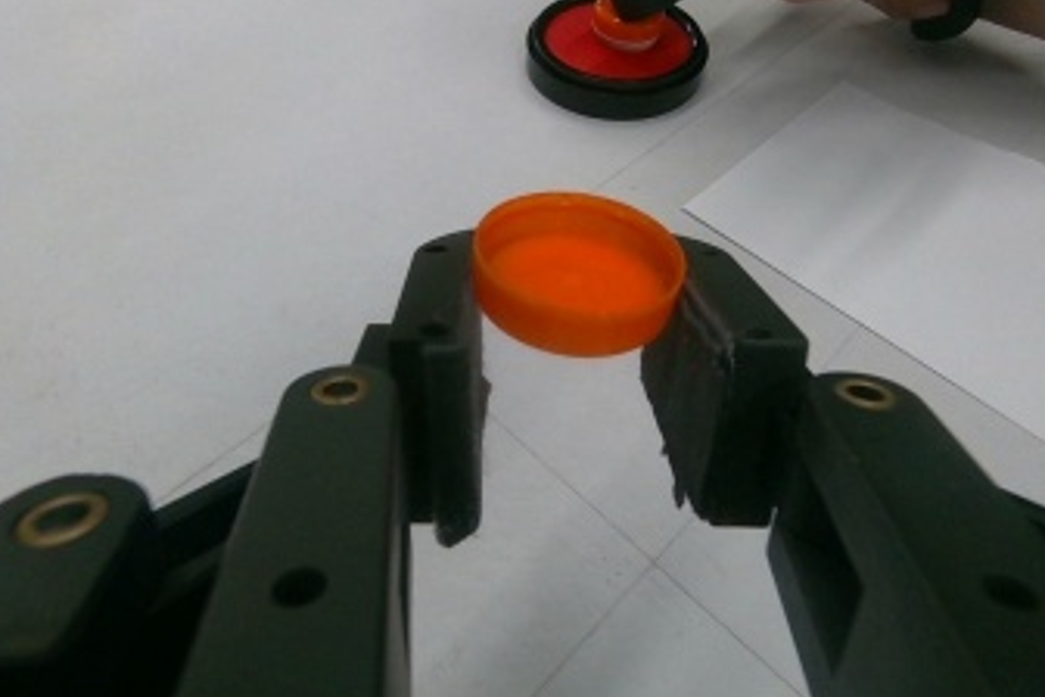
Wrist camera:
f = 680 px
Q1. Suppose a depth-based mist overlay is applied to the picture. Which of the orange cap at (x=576, y=272) or the red-and-black lid would be hidden less by the mist?
A1. the orange cap

Q2. Which of the orange cap at (x=576, y=272) or the red-and-black lid survives longer if the picture is cropped downward from its top?
A2. the orange cap

Q3. Measuring in pixels up from the bottom edge of the photo, is the red-and-black lid at a greater height than the orange cap at (x=576, y=272)?
A3. yes

